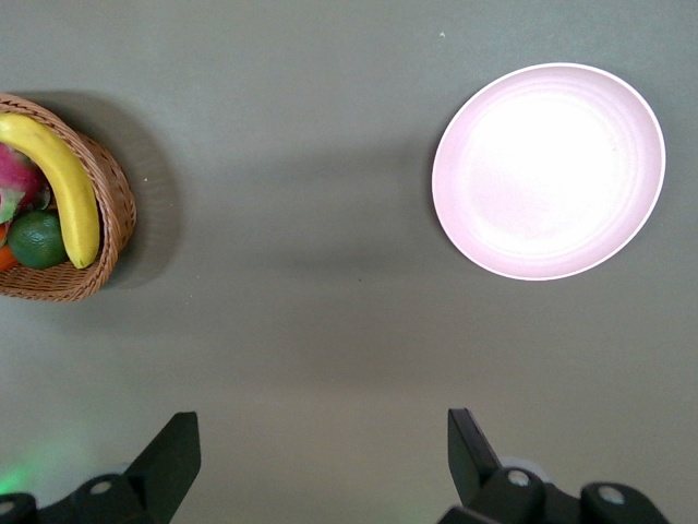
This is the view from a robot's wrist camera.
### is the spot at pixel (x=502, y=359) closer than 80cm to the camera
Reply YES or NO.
YES

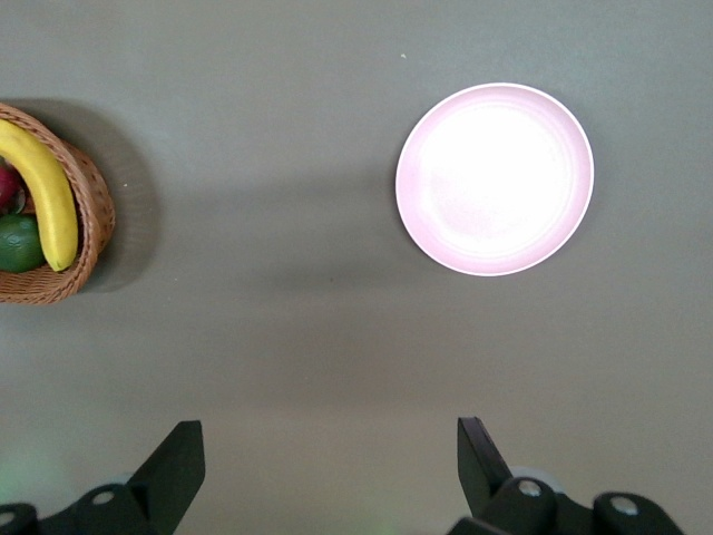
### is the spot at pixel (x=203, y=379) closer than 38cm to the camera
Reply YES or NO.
NO

